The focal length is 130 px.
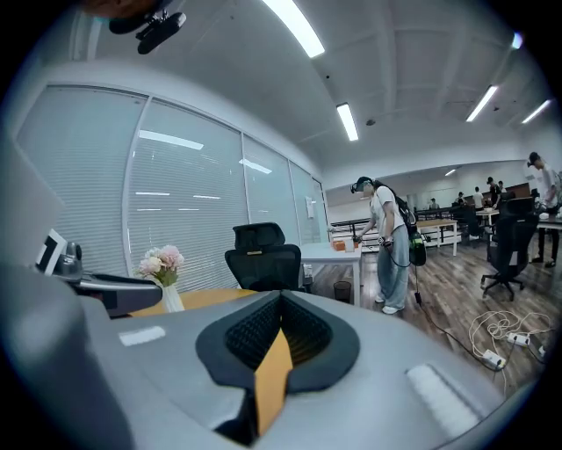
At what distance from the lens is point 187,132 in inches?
36.61

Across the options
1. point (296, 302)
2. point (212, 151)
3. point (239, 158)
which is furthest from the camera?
point (239, 158)

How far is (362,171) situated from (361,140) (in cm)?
96.5

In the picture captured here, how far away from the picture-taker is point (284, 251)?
78.6cm

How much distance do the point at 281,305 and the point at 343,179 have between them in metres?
4.451

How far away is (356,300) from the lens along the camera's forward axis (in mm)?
1137

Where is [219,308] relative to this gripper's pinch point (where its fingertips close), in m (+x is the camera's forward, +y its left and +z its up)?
(-0.033, 0.033, -0.001)

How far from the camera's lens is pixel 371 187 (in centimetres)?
138.3

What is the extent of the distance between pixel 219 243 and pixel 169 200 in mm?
550

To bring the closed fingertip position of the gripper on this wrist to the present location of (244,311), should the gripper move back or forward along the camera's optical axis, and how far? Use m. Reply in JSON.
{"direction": "back", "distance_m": 0.033}

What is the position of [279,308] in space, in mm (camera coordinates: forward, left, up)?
(98, 1, -67)

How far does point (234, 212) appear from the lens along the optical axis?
1.300m

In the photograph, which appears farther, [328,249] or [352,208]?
[352,208]

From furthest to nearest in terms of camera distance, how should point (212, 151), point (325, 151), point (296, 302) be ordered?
point (325, 151), point (212, 151), point (296, 302)

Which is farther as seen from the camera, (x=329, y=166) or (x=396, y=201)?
(x=329, y=166)

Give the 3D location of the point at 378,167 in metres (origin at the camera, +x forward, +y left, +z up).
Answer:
(3.149, -2.854, 1.676)

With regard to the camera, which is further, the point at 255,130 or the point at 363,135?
the point at 363,135

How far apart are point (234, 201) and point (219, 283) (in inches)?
31.54

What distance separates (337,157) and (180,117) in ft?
13.483

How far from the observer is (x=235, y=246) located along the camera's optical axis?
0.881 metres

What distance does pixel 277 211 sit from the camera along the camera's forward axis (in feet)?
6.218

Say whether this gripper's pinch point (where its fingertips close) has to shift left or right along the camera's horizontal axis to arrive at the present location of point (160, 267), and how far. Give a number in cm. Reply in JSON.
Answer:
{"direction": "left", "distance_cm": 34.1}

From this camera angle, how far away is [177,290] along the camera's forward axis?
0.782m

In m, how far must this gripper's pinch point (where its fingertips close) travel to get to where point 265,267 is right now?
0.750

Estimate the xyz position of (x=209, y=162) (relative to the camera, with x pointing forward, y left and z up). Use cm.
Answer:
(111.4, 67.8, 60.4)

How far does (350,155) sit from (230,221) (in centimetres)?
404.5

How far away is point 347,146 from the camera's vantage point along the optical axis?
11.371 feet
